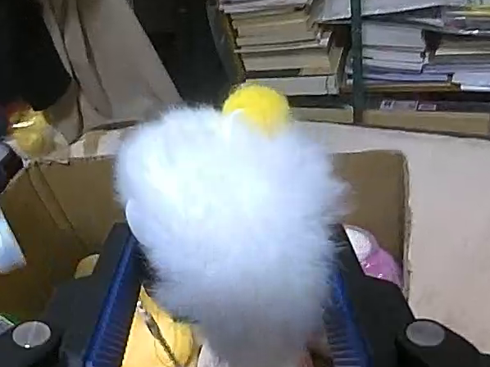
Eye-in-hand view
The fluffy white plush at (236, 210) is fixed in place; which horizontal direction should the cardboard box at (63, 210) be shifted to reach it?
right
To be at the cardboard box at (63, 210), must the fluffy white plush at (236, 210) go farther from the camera or closer to it?
farther
Is the fluffy white plush at (236, 210) narrow enough to fit in a gripper that opens to 3.9 inches?
yes
